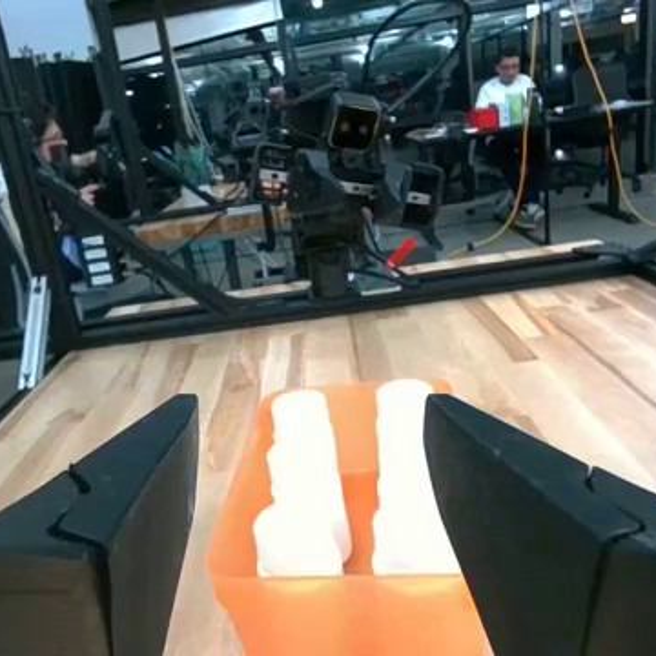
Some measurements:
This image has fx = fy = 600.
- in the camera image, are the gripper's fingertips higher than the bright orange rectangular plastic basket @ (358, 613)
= yes
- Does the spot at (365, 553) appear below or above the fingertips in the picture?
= below
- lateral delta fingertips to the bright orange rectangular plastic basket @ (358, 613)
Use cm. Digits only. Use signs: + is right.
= 2.7
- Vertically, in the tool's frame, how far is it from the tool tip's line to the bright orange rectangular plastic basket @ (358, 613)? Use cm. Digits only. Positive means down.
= 14.4
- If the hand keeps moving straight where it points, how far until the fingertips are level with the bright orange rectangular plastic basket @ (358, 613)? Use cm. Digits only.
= 9.6
